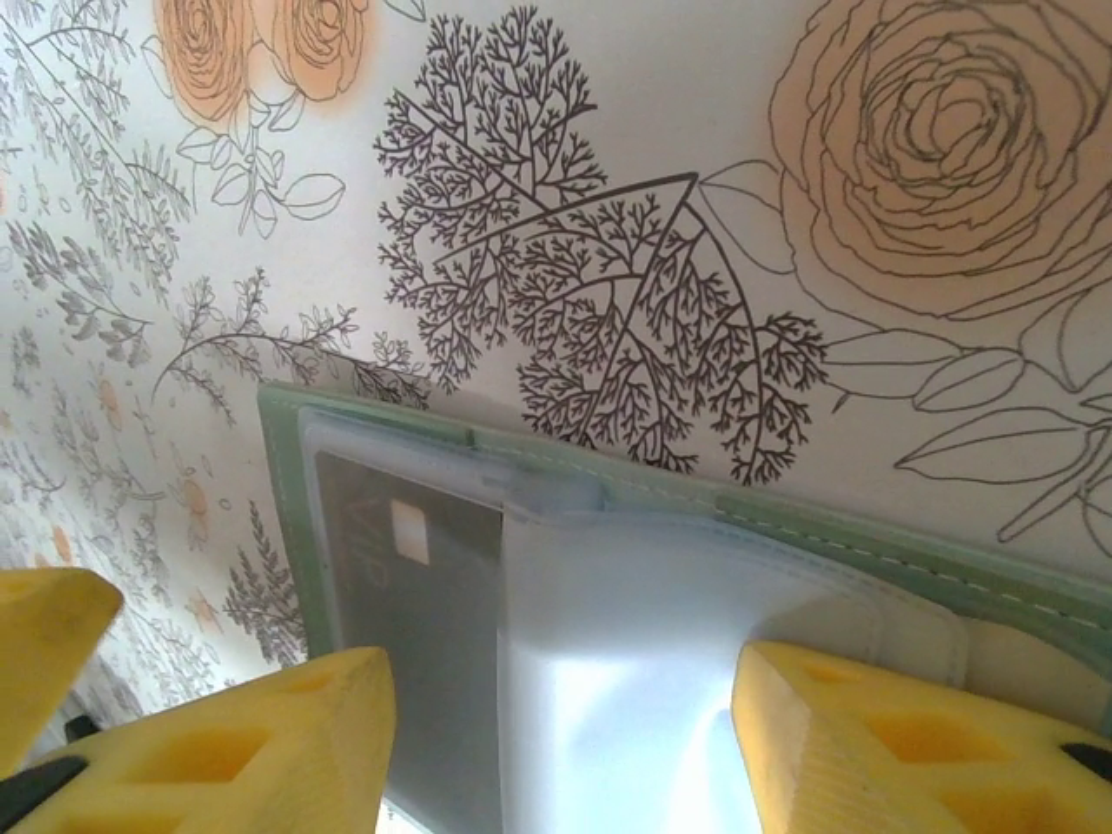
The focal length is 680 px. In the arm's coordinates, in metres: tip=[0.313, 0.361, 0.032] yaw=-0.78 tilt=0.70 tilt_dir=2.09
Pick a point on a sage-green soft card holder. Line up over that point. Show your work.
Sage-green soft card holder: at (1060, 608)
Spot straight below the gripper: (599, 651)
Offset right in the image ≈ 0.052 m
Offset up in the image ≈ 0.020 m
Image right, in the arm's axes = (cos(yaw), sin(yaw)) = (cos(-0.78), sin(-0.78)) = (0.711, -0.703)
Image up, in the arm's axes = (-sin(yaw), cos(yaw)) = (0.703, 0.711)
Move = offset right × image right + offset up × image up = 0.052 × (0.711, -0.703) + 0.020 × (0.703, 0.711) = (0.051, -0.022) m
Target = tip + move = (0.313, 0.361) + (0.051, -0.022) = (0.364, 0.339) m
Length of the move = √(0.051² + (-0.022)²) = 0.056 m
Lined up already (within 0.02 m)? 0.056 ≥ 0.02, so no
